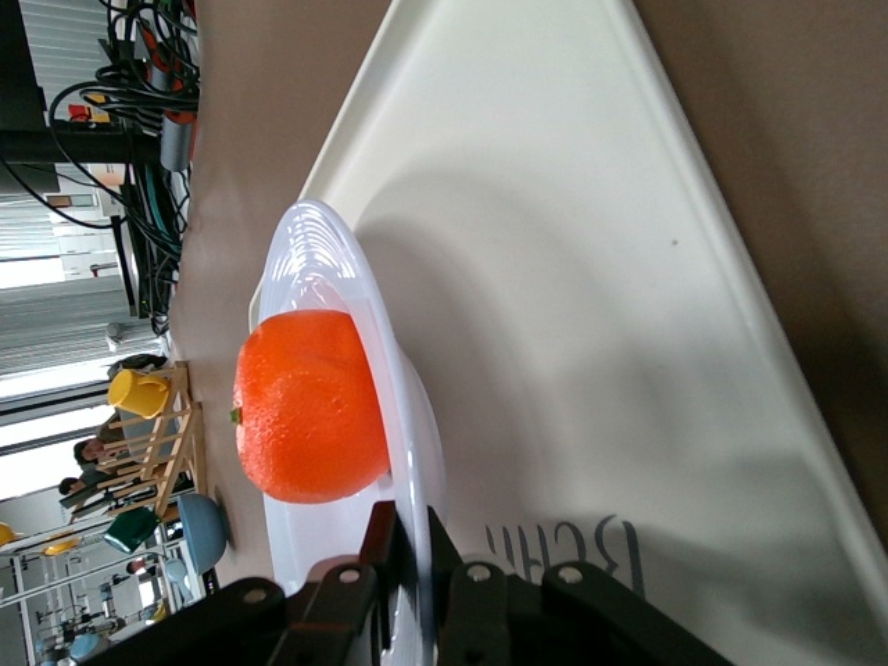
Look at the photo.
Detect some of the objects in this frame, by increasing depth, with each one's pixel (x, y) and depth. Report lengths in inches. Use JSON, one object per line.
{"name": "white tray", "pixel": [605, 364], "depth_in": 5.7}
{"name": "orange fruit", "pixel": [307, 414], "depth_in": 7.1}
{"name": "blue bowl", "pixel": [204, 526], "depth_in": 33.5}
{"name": "yellow mug", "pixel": [144, 396], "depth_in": 35.5}

